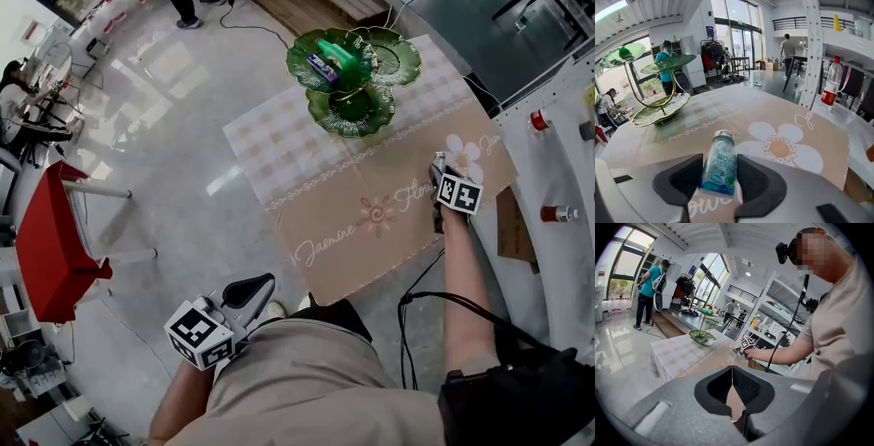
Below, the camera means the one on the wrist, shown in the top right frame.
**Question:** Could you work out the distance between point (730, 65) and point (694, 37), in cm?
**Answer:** 179 centimetres.

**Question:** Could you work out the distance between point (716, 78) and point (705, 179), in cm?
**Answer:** 349 centimetres.

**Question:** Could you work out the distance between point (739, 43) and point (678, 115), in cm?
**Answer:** 504 centimetres.

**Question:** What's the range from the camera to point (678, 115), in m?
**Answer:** 0.27 metres.

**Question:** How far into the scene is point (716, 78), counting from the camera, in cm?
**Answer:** 318 centimetres.

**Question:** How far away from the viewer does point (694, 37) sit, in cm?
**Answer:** 220 centimetres.

